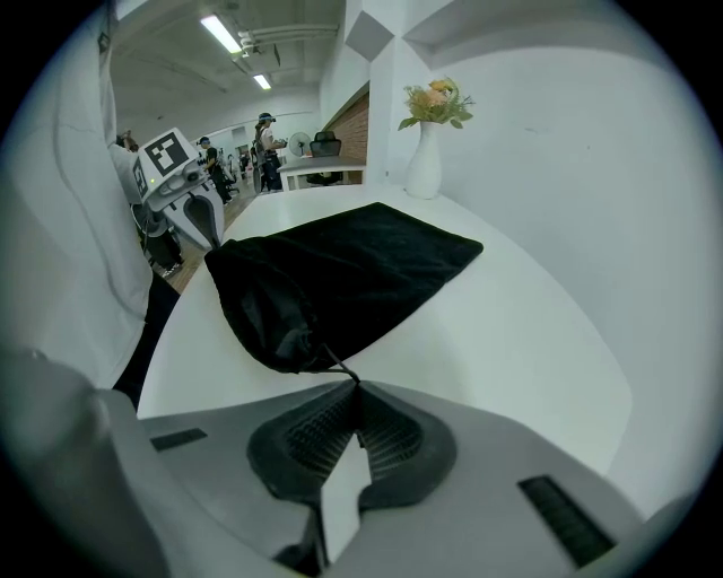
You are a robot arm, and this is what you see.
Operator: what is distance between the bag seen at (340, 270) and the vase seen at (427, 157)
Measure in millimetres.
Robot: 415
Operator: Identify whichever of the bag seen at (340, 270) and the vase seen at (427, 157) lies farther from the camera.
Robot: vase
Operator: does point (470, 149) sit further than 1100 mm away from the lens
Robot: No
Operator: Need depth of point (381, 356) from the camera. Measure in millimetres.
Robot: 130
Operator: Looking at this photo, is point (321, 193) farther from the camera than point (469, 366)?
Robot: Yes
